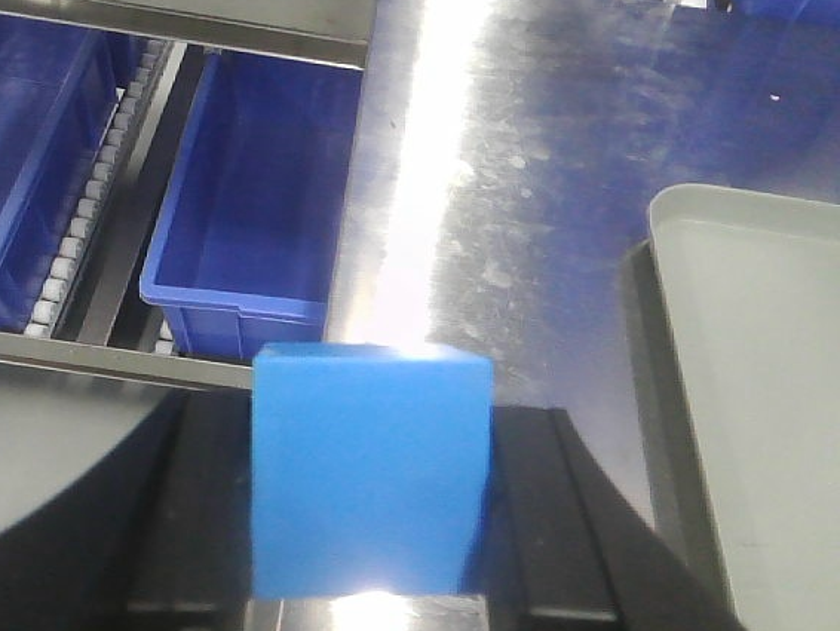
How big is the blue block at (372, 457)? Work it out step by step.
Actual size ≈ 3.4 cm
Edge pixels: (372, 346), (372, 588)
Size in pixels = 588 − 346 = 242 px
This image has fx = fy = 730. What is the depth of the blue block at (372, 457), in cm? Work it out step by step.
Depth = focal length × actual size / size in pixels = 730 × 3.4 / 242 = 10.3 cm
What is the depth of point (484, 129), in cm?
41.5
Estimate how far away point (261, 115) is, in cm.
126.3
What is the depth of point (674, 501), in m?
0.27
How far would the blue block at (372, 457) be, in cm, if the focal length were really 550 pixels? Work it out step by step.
Depth = focal length × actual size / size in pixels = 550 × 3.4 / 242 = 7.7 cm
